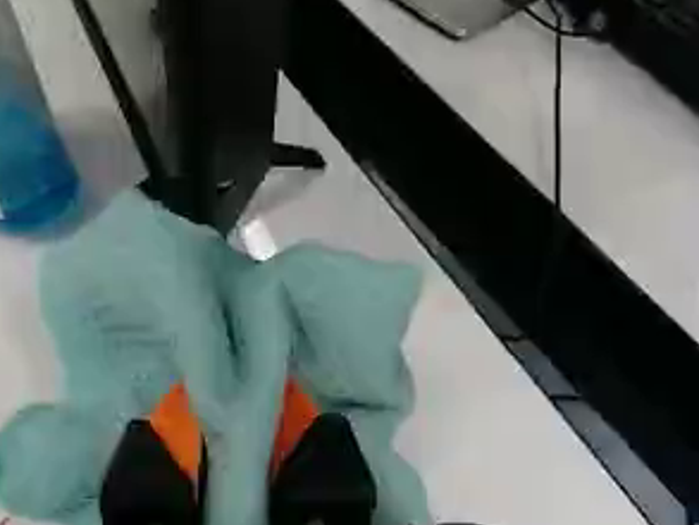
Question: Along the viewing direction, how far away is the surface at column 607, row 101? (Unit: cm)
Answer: 44.9

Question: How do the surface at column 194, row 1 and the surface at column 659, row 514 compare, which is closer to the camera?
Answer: surface at column 194, row 1

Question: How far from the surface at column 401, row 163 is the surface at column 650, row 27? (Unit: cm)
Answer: 20.0

